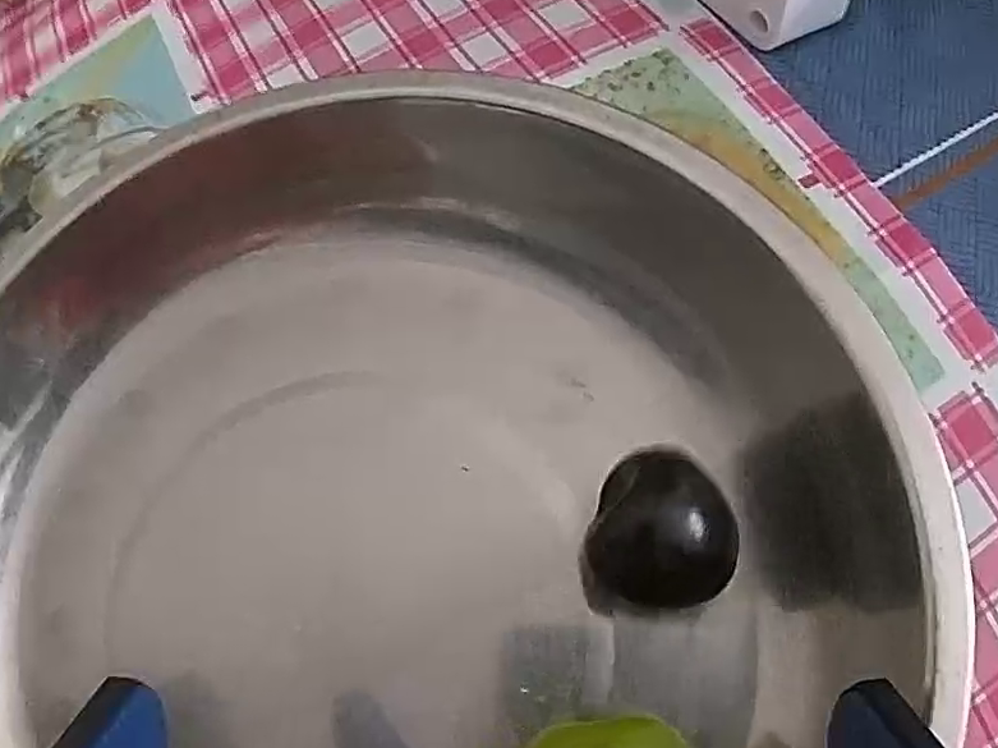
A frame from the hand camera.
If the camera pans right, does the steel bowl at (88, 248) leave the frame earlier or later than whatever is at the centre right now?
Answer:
Earlier
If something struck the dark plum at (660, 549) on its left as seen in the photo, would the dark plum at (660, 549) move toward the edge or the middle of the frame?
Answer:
The edge
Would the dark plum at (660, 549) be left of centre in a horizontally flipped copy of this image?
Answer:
Yes
